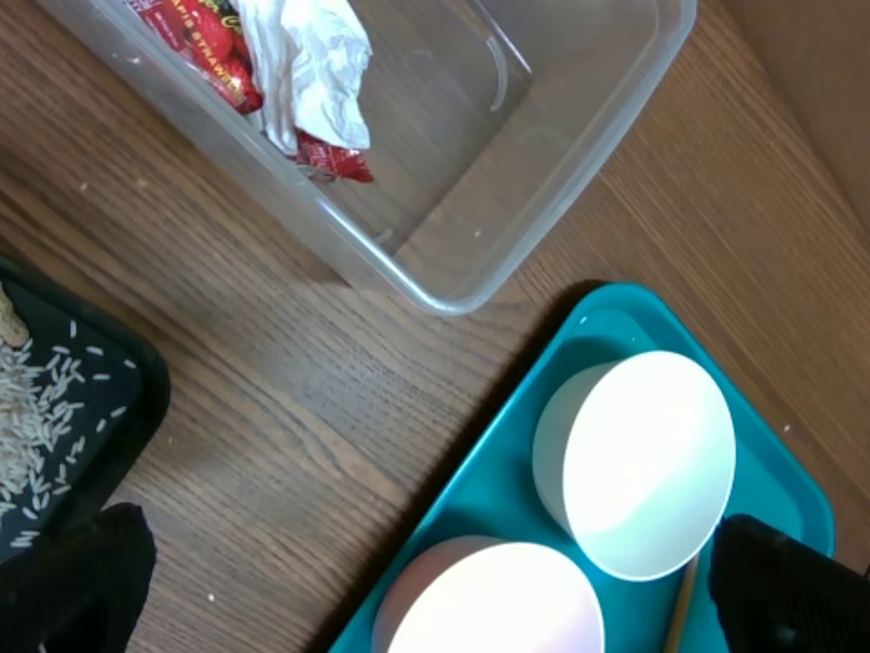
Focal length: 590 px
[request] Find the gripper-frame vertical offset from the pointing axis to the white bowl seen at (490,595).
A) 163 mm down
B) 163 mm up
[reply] A
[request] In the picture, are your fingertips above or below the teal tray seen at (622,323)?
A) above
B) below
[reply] B
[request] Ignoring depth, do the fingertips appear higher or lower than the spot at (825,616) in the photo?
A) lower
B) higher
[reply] B
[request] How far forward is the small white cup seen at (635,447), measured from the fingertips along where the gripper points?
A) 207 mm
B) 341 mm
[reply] A
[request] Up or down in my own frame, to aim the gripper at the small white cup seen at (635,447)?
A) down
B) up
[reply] A
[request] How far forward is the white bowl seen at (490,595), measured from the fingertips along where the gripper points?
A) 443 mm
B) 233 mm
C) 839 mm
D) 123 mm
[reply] D
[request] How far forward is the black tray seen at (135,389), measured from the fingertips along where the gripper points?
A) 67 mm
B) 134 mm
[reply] B
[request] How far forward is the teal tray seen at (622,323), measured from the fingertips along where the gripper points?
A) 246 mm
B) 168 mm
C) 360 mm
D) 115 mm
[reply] A
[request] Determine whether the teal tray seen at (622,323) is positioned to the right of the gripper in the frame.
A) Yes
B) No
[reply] A
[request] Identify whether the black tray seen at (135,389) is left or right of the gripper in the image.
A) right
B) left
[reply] B
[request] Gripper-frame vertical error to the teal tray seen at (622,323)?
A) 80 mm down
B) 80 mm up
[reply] A
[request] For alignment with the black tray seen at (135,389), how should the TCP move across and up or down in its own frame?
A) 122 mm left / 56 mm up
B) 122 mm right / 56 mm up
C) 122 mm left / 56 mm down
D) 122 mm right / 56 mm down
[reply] C
